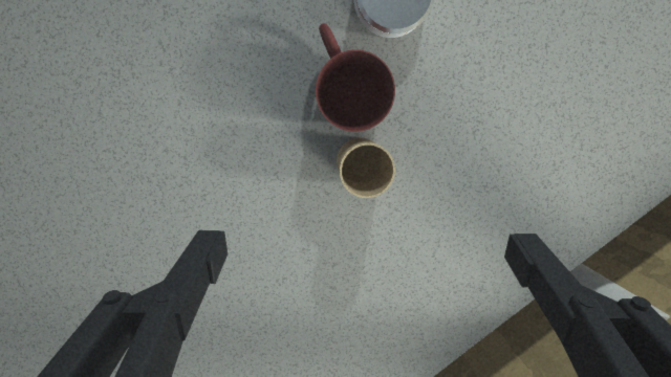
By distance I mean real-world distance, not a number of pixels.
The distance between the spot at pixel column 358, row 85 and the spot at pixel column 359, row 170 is 10 cm.
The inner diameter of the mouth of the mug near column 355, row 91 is 8 cm.
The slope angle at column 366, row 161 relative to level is 0°.
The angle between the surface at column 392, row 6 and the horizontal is 0°.
